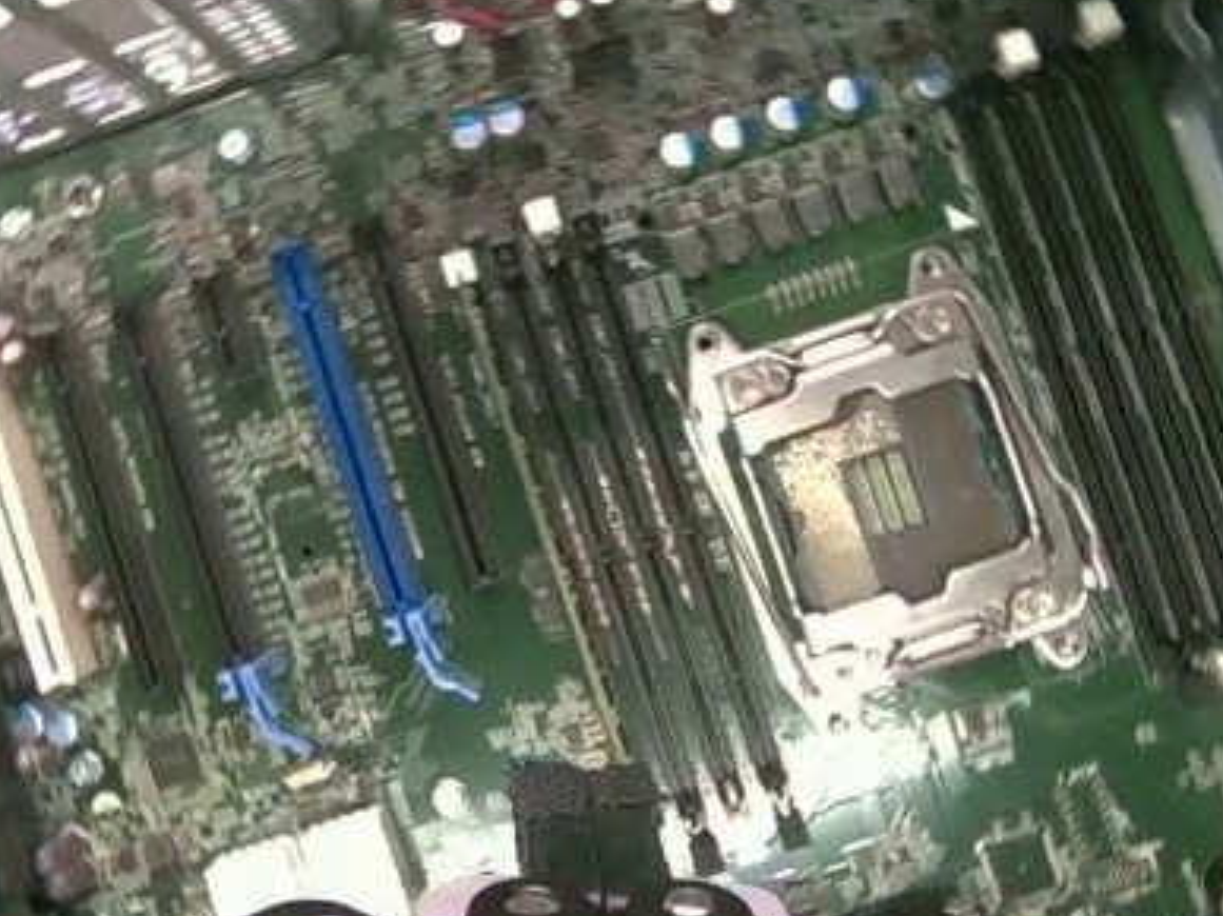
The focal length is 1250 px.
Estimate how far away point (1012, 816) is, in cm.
29.0
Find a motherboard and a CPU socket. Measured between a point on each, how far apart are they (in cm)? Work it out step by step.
Motherboard: at (696, 371), depth ≈ 29.7 cm
CPU socket: at (908, 522), depth ≈ 29.3 cm
Difference across the image ≈ 6.1 cm
Depth difference = 29.7 − 29.3 = 0.4 cm
Total distance = √(difference across the image² + depth difference²) = √(6.1² + 0.4²) = 6.1 cm
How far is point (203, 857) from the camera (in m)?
0.301
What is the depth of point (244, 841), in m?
0.300
